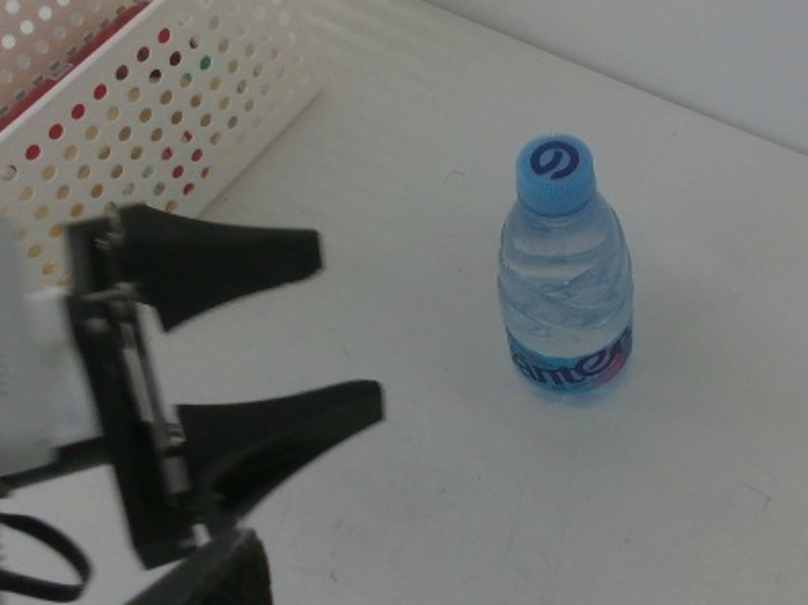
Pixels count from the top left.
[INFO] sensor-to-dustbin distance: 19.9 inches
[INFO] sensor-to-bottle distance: 16.0 inches
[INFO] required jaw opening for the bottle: 2.4 inches
